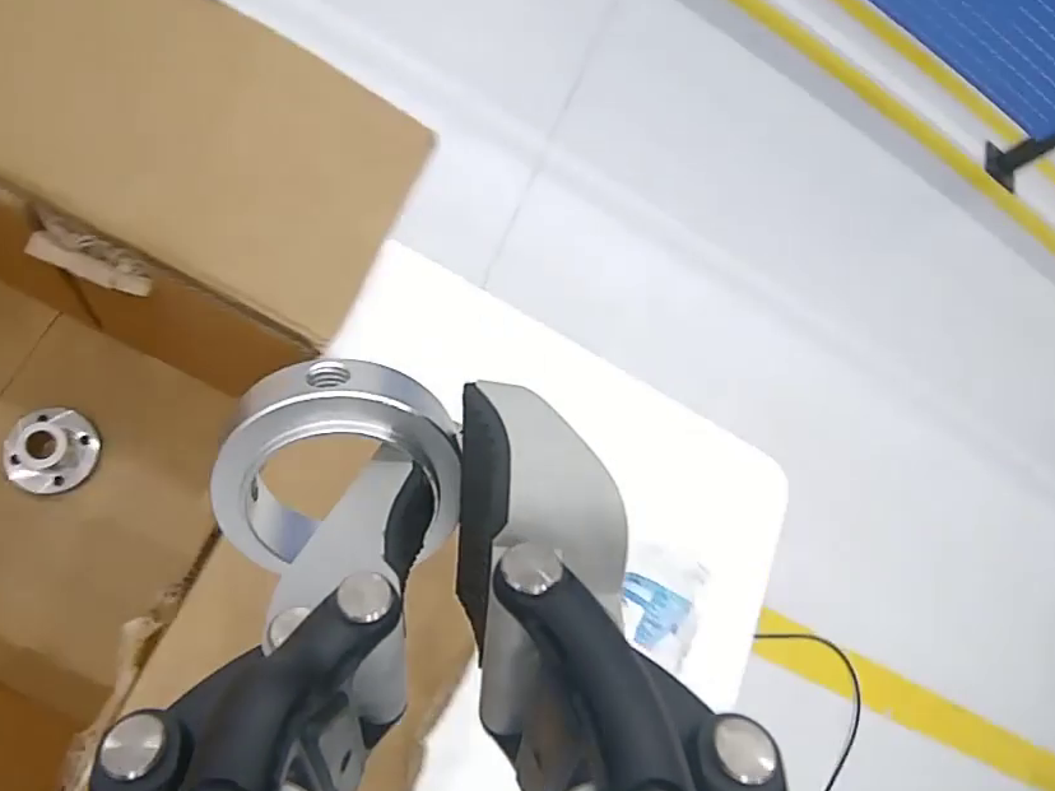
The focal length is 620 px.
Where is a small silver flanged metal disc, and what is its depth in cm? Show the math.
Pixel: (50, 452)
Opposite edges: (3, 450), (100, 450)
Span in the image = 100 - 3 = 97 px
Real span ~ 5.6 cm
Depth = focal length * real span / span in the image = 620 * 5.6 / 97 = 35.8 cm
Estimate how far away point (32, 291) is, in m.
0.383
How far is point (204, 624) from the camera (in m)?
0.250
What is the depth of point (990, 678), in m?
1.357
